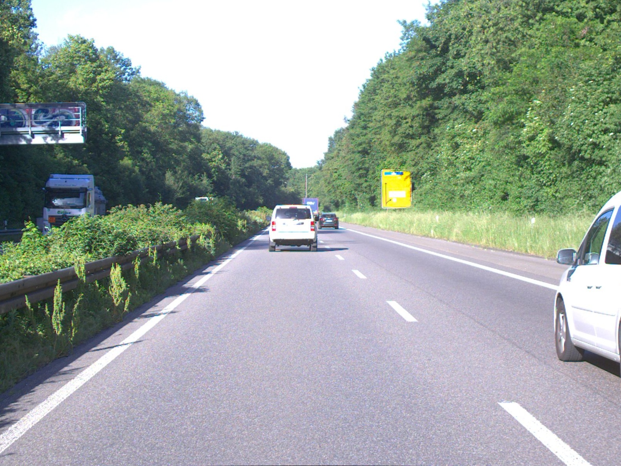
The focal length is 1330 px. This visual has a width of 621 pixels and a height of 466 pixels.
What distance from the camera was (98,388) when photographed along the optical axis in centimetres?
1124

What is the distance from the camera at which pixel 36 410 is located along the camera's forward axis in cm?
998

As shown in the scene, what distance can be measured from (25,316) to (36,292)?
1.59 meters

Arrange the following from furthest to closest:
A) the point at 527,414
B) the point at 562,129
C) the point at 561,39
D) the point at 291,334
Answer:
the point at 561,39, the point at 562,129, the point at 291,334, the point at 527,414

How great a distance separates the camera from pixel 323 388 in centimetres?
1132

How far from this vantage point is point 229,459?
8.24 metres

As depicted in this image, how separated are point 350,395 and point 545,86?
44.1 m

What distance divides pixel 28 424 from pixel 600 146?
138 feet

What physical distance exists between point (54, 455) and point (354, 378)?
4.33 metres

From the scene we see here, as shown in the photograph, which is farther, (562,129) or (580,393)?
(562,129)

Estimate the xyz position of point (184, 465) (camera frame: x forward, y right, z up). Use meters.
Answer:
(7.93, -0.75, -1.38)

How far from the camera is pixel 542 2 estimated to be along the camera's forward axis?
67.7 metres

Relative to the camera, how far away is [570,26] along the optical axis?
61.5m

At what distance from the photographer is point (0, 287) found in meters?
14.1

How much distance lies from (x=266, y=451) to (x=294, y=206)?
40517 mm

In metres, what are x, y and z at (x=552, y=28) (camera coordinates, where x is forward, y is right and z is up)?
(67.20, 12.21, 10.28)

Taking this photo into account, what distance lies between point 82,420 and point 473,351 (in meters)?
5.86

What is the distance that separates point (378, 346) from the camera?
14.9 m

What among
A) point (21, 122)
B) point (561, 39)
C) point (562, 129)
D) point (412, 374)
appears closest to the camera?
point (412, 374)

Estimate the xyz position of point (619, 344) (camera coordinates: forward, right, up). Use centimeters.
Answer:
(1150, 267, -96)

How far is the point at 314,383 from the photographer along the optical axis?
38.3ft

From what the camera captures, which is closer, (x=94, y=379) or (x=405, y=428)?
(x=405, y=428)

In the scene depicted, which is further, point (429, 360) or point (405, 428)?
point (429, 360)
